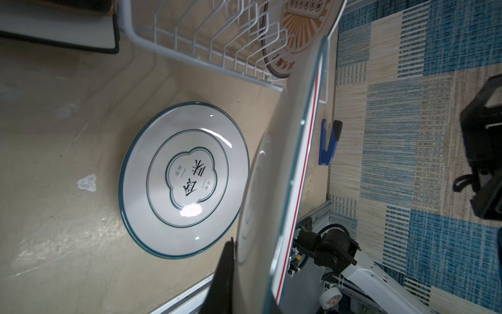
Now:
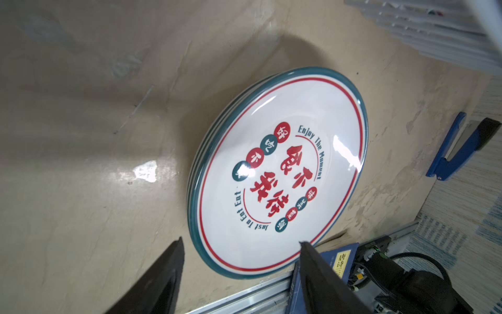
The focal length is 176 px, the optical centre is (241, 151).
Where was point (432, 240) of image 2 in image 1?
[341, 212]
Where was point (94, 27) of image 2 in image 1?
[44, 89]
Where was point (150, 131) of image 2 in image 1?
[89, 152]
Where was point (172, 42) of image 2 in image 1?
[102, 94]
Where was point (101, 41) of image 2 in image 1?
[50, 97]
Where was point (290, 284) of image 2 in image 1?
hidden
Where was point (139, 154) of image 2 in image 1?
[81, 170]
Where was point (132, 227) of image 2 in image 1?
[77, 232]
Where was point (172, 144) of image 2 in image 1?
[108, 160]
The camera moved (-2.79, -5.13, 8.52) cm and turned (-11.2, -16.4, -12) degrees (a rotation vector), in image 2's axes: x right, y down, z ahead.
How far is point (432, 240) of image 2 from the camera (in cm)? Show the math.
In image 1: (341, 212)
Lens distortion: small, but non-square pixels can throw off triangulation
Estimated depth ≈ 54.8 cm
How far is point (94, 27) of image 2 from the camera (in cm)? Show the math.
In image 1: (44, 89)
Lens distortion: small, but non-square pixels can throw off triangulation
Estimated depth ≈ 9.8 cm
